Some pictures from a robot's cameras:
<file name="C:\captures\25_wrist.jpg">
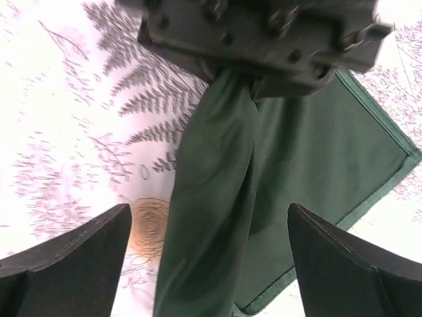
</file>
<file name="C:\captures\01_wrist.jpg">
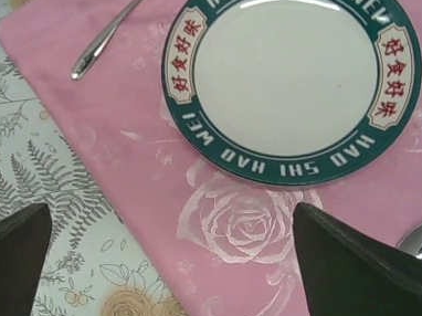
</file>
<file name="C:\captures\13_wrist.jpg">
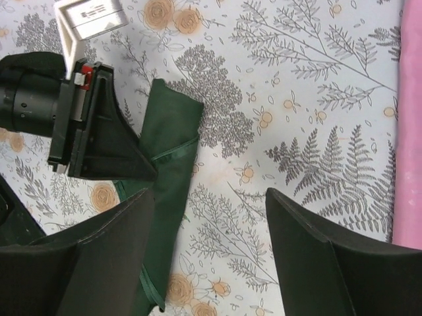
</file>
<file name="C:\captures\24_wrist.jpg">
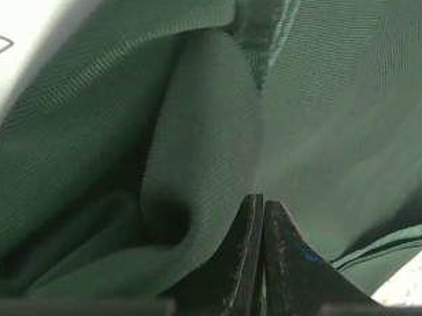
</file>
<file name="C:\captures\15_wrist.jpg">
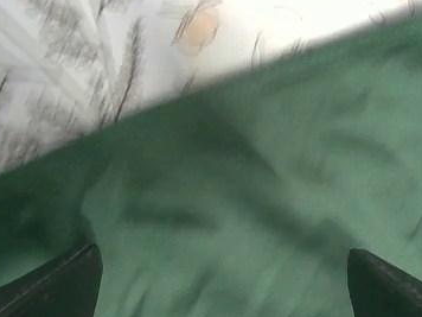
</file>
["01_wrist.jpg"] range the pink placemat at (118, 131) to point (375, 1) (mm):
235
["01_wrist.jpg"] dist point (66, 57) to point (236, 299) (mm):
255
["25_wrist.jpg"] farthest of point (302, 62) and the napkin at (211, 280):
napkin at (211, 280)
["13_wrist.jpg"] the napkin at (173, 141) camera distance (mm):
273
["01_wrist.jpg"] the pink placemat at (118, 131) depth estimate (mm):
364
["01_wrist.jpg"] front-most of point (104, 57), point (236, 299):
point (236, 299)
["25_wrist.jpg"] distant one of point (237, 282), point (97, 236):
point (237, 282)
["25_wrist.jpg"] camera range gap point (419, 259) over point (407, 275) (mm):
141
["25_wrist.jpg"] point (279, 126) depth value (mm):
196
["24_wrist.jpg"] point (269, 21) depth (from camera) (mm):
107
